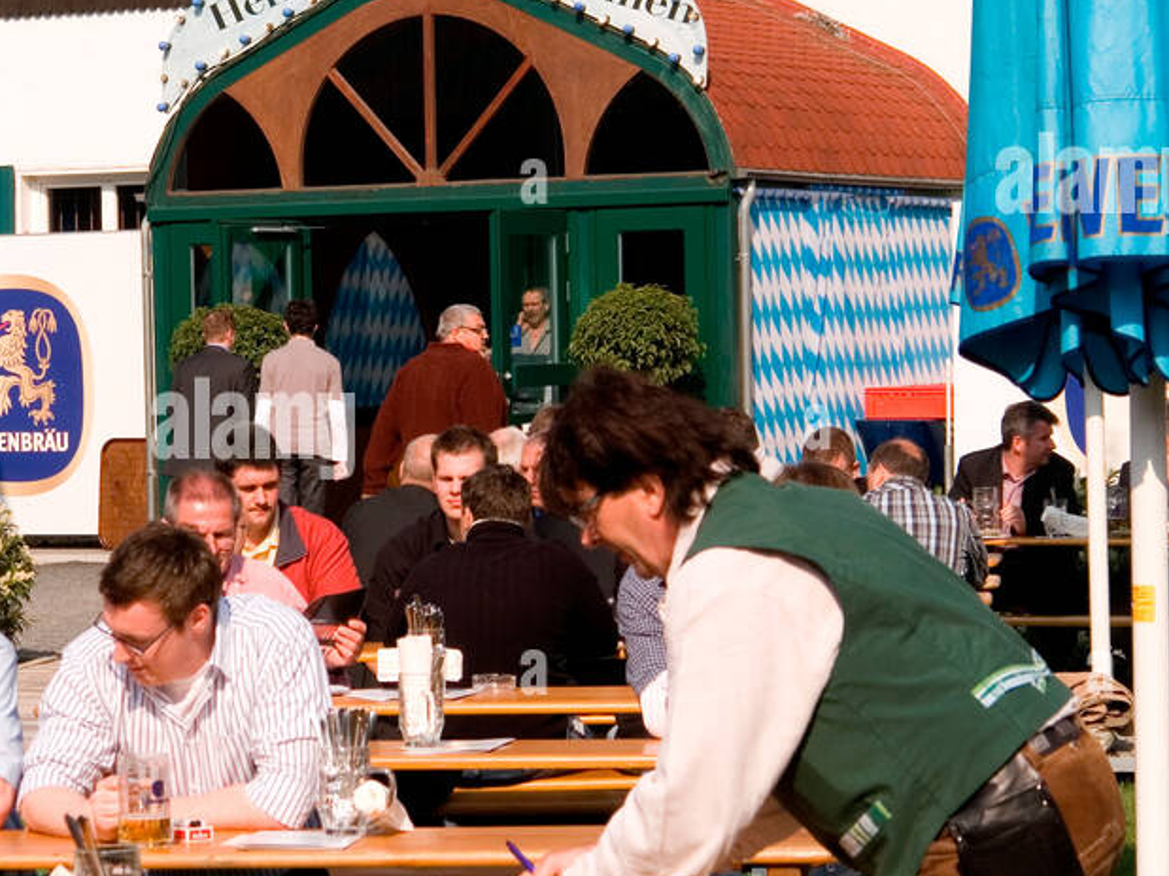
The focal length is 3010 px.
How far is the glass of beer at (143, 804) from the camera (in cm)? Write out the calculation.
Edge pixels: (143, 755), (146, 844)
True span ≈ 16.5 cm
Span in the image = √((146 − 143)² + (844 − 755)²) = 89 px
Depth = focal length × true span ÷ span in the image = 3010 × 16.5 ÷ 89 = 558.0 cm
